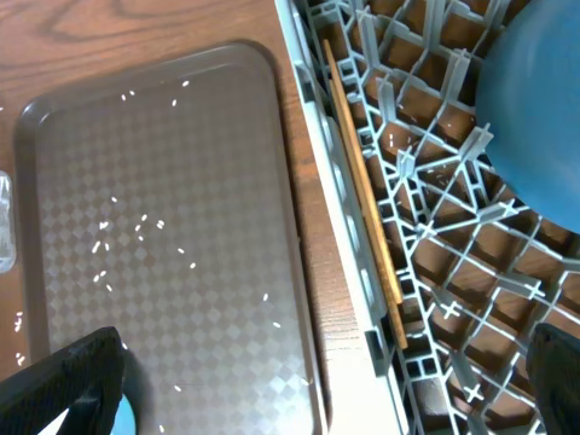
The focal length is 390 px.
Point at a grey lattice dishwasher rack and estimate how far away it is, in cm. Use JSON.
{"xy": [438, 180], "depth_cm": 34.0}
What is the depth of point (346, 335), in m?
0.351
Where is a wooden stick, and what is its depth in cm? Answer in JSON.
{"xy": [376, 236], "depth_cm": 32.6}
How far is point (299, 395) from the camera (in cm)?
35.2
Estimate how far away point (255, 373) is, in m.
0.362
